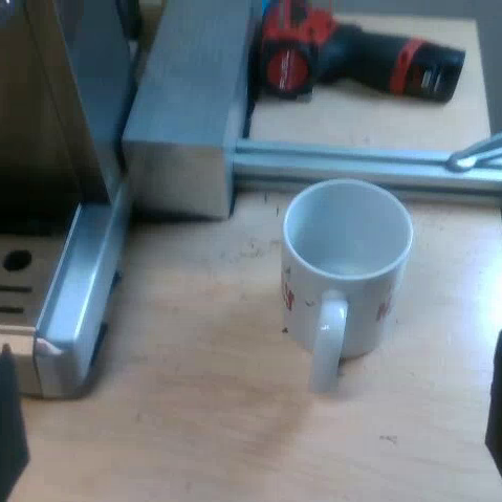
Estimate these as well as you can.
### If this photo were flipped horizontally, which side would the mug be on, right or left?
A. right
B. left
B. left

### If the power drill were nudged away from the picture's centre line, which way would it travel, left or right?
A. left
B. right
B. right

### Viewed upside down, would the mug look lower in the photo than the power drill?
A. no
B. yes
A. no

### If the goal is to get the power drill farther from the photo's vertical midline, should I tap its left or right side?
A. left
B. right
A. left

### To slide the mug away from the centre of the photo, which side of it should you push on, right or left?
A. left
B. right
A. left

